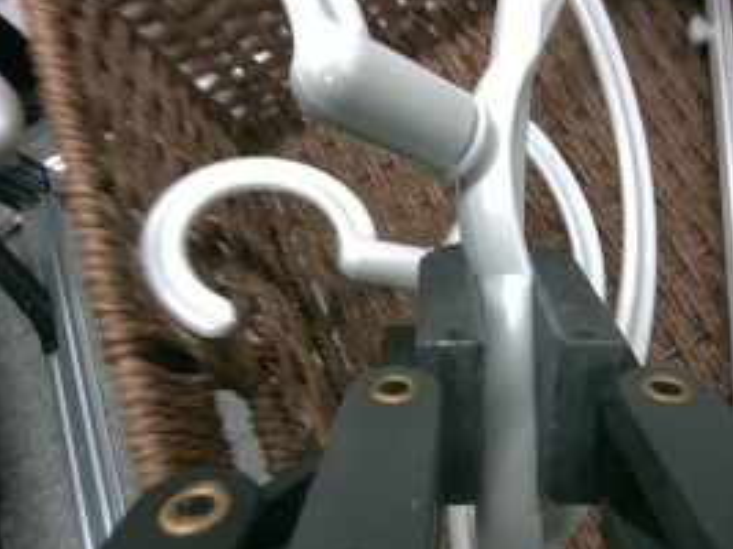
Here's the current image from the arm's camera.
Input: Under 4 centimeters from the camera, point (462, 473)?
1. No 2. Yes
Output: 1
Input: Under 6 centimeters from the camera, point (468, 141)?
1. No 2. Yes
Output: 1
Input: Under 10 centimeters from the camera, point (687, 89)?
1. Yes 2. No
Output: 2
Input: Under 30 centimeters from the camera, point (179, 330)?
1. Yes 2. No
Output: 1
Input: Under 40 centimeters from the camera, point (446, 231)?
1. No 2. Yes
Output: 2
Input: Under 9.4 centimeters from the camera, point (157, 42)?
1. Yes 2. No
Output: 2
